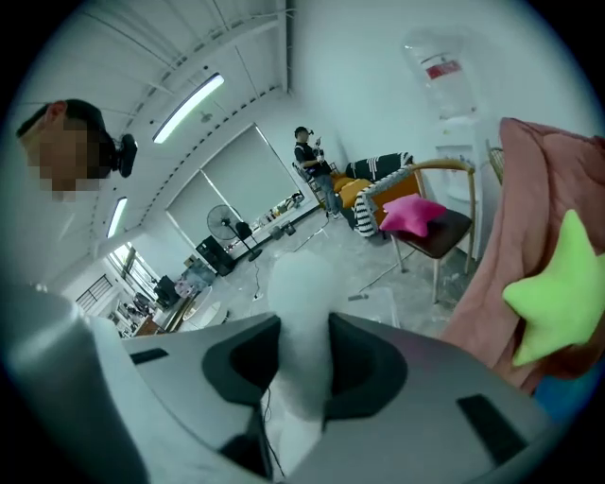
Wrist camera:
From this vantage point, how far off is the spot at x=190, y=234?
3.40 m
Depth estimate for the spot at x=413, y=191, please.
1.08 m
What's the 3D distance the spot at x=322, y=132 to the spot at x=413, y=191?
2.33 m
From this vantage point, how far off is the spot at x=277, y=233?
3.24 m
